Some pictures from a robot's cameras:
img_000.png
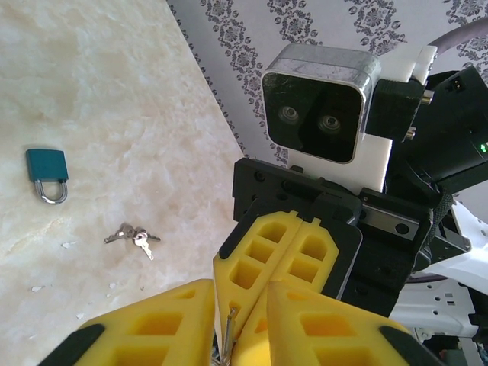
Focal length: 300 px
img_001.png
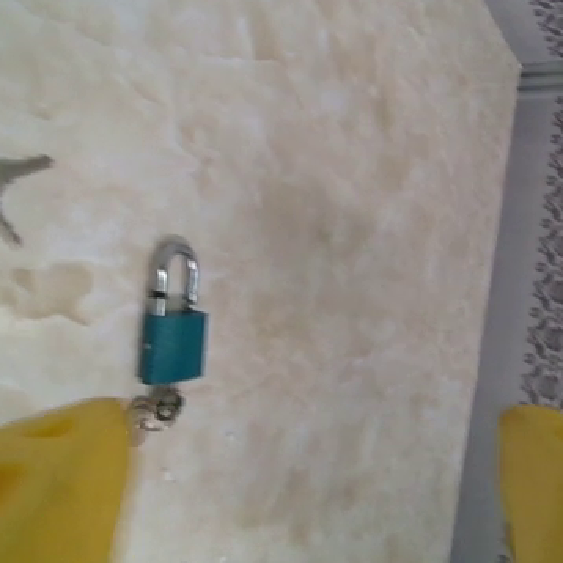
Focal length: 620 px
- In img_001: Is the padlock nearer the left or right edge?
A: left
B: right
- A
